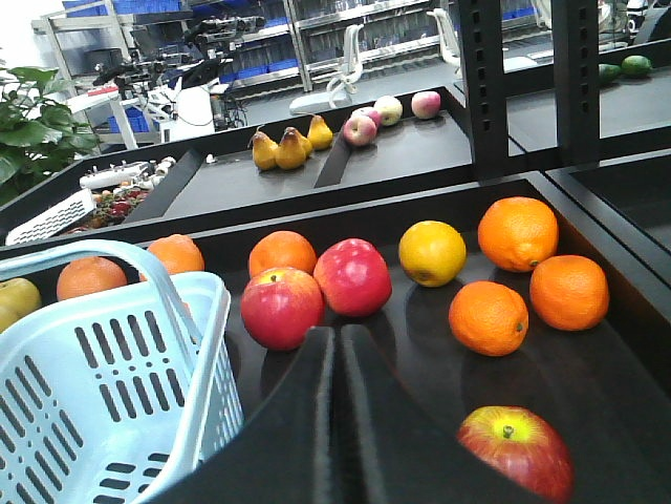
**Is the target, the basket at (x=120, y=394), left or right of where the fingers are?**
Left!

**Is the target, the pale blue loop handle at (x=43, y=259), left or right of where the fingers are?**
Left!

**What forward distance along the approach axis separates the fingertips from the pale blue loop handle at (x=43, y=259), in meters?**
0.191 meters along the approach axis.

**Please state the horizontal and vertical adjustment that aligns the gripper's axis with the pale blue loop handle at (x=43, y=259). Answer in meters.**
Shift 0.176 meters left and 0.057 meters down.

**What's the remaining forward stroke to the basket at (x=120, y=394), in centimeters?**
About 31.2 centimeters, forward only.

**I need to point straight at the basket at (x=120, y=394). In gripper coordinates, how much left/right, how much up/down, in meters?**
Shift 0.205 meters left and 0.249 meters down.

